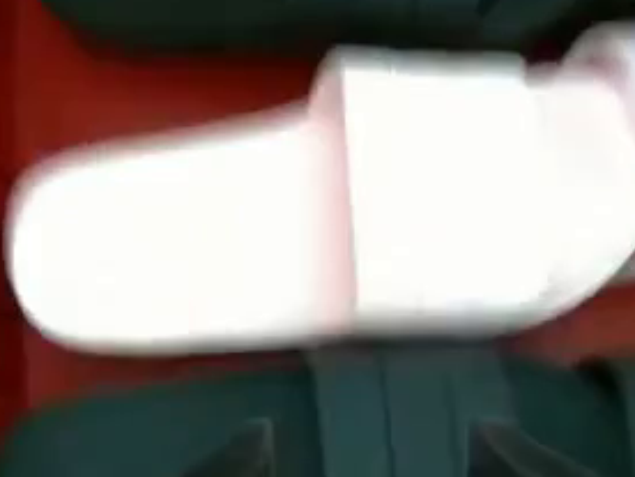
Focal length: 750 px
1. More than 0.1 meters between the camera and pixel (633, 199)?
yes
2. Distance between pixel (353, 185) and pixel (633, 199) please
0.089 meters
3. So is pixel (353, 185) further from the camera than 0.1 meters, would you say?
yes
